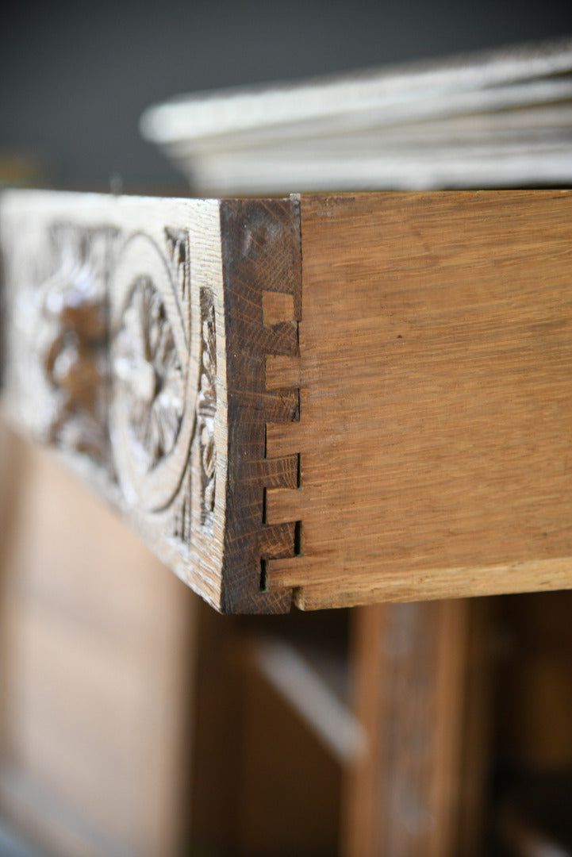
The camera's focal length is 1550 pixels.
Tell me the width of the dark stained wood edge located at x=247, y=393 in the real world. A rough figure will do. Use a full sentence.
The estimated width of the dark stained wood edge located at x=247, y=393 is 2 cm.
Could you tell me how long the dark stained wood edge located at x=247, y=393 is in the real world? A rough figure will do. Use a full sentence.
The object referred to as the dark stained wood edge located at x=247, y=393 is roughly 13 cm long.
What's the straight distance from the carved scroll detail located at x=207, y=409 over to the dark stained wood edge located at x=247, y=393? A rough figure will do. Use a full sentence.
In the real scene, the carved scroll detail located at x=207, y=409 and the dark stained wood edge located at x=247, y=393 are separated by 3 cm, point to point.
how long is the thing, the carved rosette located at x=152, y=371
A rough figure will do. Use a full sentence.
The overall length of the carved rosette located at x=152, y=371 works out to 10 cm.
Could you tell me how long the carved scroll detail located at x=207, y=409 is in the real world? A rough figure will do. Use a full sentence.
Tip to tip, the carved scroll detail located at x=207, y=409 measures about 8 cm.
